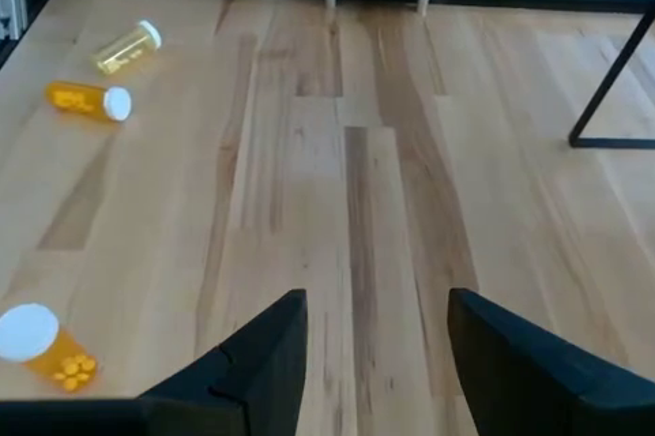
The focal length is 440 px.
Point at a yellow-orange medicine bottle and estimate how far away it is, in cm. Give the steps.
Location: (104, 102)
Edges: (46, 97), (131, 105)
Apparent size = √((131 − 46)² + (105 − 97)²) = 85 px
True size ≈ 7.1 cm
Depth = focal length × true size / apparent size = 440 × 7.1 / 85 = 36.8 cm
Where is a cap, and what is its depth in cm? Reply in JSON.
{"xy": [25, 330], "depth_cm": 20.0}
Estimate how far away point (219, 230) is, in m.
0.315
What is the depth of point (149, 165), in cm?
34.5
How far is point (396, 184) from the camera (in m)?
0.352
